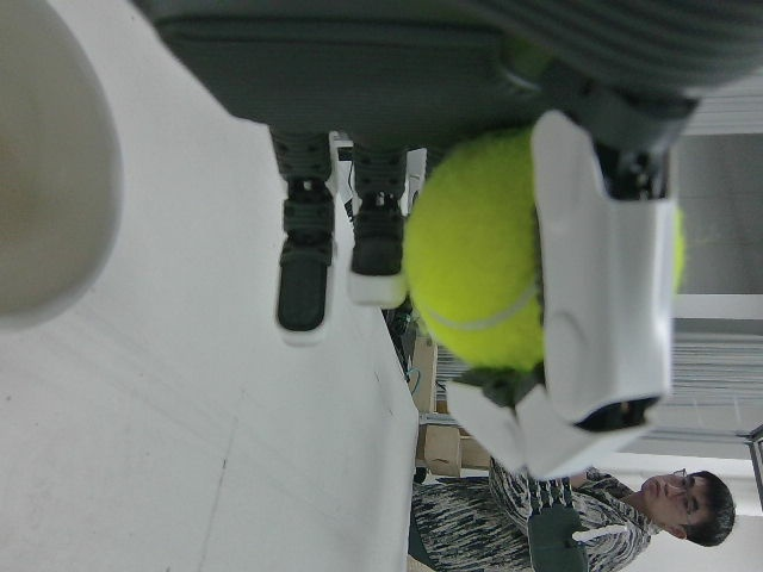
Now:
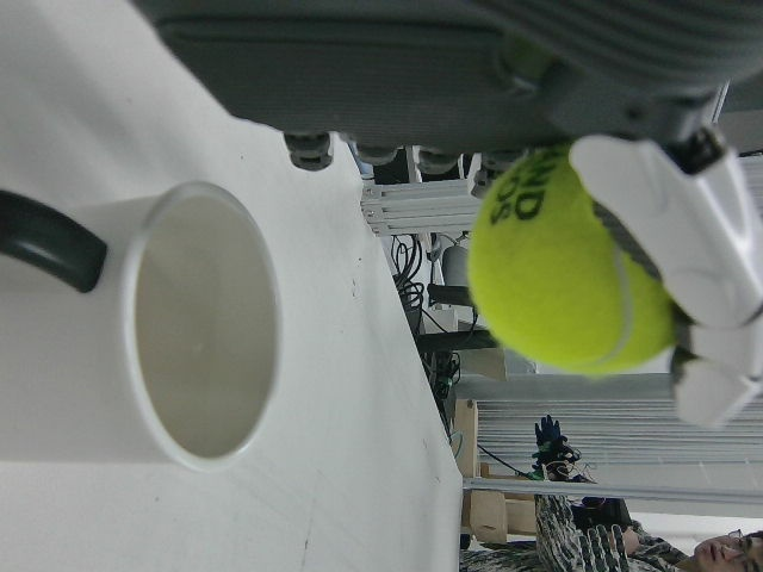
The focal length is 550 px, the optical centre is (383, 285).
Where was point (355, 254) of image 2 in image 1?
hidden
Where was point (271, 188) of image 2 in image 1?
[164, 165]
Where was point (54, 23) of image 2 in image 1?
out of view
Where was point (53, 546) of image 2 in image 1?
out of view
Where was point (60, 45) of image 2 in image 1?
out of view
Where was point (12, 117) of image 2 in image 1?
out of view
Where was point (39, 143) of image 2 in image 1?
out of view
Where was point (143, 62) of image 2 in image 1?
out of view
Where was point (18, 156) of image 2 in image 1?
out of view
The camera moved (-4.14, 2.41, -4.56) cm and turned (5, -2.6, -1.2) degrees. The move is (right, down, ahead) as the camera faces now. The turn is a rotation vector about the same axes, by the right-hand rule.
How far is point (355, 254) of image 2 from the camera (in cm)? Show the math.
Match in image 1: hidden, so can't triangulate
Depth by eye ≈ 64.1 cm
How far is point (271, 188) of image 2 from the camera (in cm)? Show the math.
Match in image 1: (164, 165)
Lens distortion: small
Corrected for the turn = (164, 165) rotated by (-5, 2.6, 1.2) degrees = (197, 212)
Shift in x = 197 - 271 = -74 px
Pixels from centre = 197 - 383 = -186 px
Depth = (focal length * move right - pixels from centre * move ahead) / shift = (550 * (-4.14) - (-186) * (-4.56)) / (-74) = (-2277 - 848.16) / (-74) = -3125.16 / (-74) = 42.2 cm
